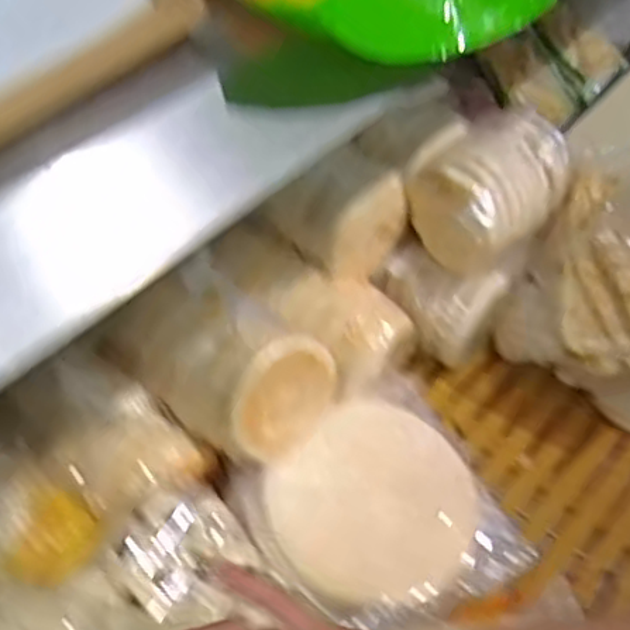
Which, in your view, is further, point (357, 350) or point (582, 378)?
point (582, 378)

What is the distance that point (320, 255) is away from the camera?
0.99m

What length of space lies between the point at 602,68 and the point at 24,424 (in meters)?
1.29

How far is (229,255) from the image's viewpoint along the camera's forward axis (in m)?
1.02

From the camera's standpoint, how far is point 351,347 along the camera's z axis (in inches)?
36.60

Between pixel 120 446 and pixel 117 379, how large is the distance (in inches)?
3.03

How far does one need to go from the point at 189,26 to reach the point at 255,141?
0.07 metres

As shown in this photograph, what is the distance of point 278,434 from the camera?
0.87 metres

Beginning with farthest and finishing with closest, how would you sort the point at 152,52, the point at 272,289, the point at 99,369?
the point at 272,289 → the point at 99,369 → the point at 152,52

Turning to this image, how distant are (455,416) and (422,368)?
71 millimetres

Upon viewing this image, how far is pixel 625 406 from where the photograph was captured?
1034 millimetres

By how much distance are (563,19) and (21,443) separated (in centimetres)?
112.1

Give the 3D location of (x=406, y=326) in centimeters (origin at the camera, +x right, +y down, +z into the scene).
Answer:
(11.0, 1.3, 103.7)

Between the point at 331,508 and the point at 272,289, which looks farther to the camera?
the point at 272,289

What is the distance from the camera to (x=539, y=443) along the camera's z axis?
1043 mm

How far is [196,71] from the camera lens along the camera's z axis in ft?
1.47

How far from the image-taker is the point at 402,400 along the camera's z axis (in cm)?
98.7

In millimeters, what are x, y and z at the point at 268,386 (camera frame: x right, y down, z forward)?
(-45, 70, 850)

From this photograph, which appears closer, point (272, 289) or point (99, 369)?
point (99, 369)

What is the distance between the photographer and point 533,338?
1061mm

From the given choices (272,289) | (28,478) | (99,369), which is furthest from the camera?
(272,289)

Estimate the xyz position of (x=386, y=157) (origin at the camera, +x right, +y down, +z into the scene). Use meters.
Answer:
(0.085, -0.186, 1.014)

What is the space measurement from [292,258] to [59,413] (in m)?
0.31
